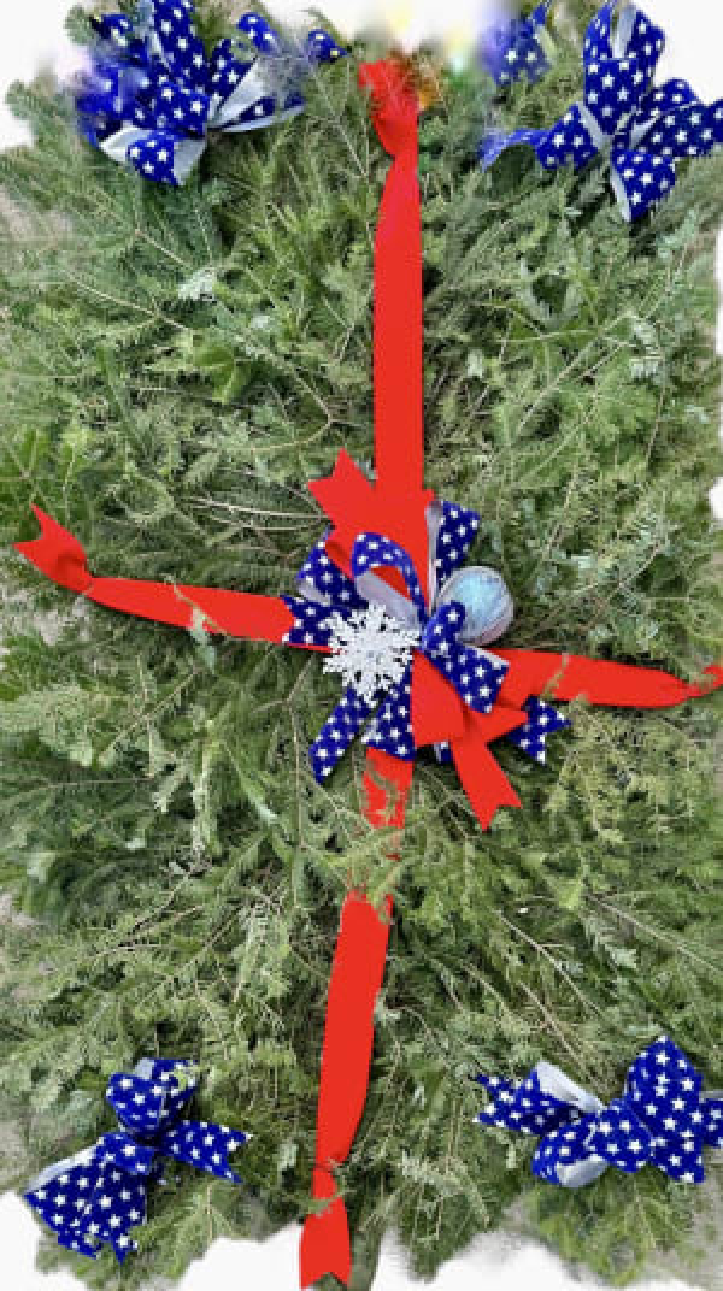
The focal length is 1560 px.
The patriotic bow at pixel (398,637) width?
around 0.29 meters

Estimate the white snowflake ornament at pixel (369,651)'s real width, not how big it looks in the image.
around 0.11 meters

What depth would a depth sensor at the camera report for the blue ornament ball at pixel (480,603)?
around 1.78 meters

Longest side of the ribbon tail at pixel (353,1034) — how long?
around 0.62 meters

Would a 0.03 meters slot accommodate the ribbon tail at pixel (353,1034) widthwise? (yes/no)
no

